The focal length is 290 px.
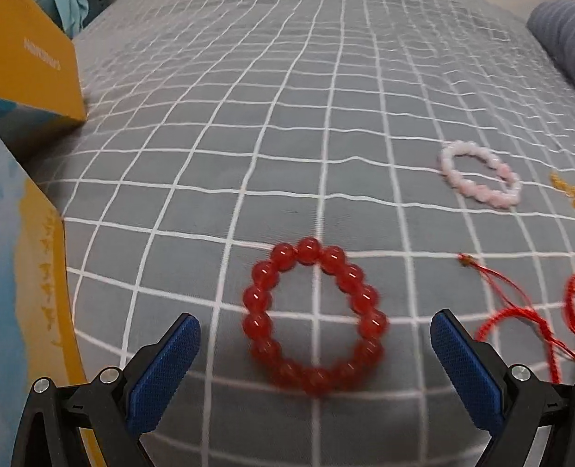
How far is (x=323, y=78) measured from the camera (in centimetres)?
26.7

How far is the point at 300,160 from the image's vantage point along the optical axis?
19.2 centimetres

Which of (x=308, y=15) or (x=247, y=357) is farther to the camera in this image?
(x=308, y=15)

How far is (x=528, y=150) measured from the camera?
206mm

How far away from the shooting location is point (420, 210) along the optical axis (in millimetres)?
163

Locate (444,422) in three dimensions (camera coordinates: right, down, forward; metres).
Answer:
(0.071, 0.089, 0.095)

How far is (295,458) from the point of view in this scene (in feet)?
0.311

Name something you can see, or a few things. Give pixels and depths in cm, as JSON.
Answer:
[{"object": "checked bedspread", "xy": [317, 129], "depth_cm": 21.3}]

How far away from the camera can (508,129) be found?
22.7cm

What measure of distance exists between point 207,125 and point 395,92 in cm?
18.6

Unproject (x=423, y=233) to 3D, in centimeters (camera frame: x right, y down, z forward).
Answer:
(7.9, 0.0, 15.3)

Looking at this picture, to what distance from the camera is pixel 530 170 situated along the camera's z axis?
0.614 ft

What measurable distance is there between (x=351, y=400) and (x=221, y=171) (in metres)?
0.159

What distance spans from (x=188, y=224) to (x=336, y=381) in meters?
0.118

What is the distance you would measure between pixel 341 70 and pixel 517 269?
0.267 m

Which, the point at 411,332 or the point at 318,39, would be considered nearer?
the point at 411,332

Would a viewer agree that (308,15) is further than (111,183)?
Yes

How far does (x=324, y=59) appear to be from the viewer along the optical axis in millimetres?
300
